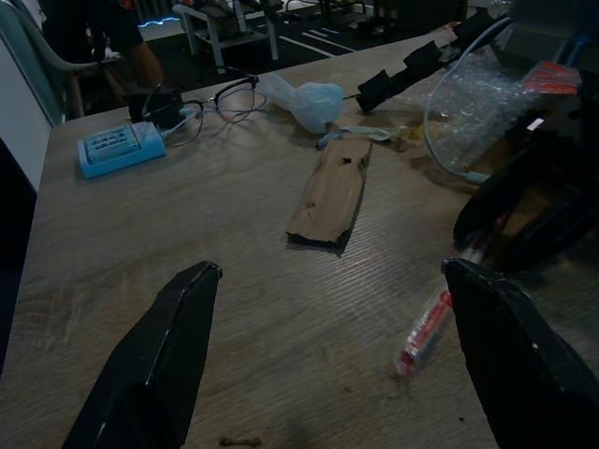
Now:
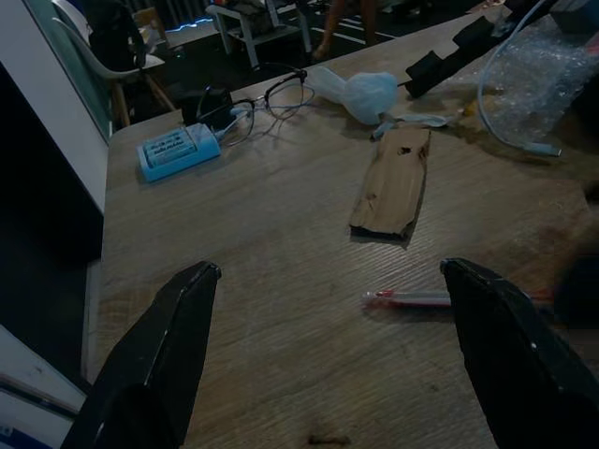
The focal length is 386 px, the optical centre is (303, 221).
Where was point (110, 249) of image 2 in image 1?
[37, 246]
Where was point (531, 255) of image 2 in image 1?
hidden
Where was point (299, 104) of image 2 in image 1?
[250, 109]
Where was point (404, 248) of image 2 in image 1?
[337, 255]
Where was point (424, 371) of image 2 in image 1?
[340, 374]
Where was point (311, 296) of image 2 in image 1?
[239, 299]
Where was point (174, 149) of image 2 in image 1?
[117, 146]
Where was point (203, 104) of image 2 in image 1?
[150, 102]
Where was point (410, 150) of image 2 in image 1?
[351, 160]
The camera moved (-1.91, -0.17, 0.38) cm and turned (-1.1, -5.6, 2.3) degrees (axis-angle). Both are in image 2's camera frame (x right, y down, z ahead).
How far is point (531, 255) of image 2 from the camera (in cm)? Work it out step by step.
Match in image 1: hidden, so can't triangulate
Depth by eye ≈ 23.4 cm
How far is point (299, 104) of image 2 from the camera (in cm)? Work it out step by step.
Match in image 1: (250, 109)
Lens distortion: small
Without the rotation = (250, 109) rotated by (1.1, 5.6, -2.3) degrees = (283, 103)
Disparity in x = 283 - 299 = -16 px
Pixels from centre = 283 - 303 = -20 px
Depth = (focal length × move right - pixels from centre × move ahead) / disparity = (386 × (-1.91) - (-20) × 0.38) / (-16) = (-737.26 - (-7.6)) / (-16) = -729.66 / (-16) = 45.6 cm
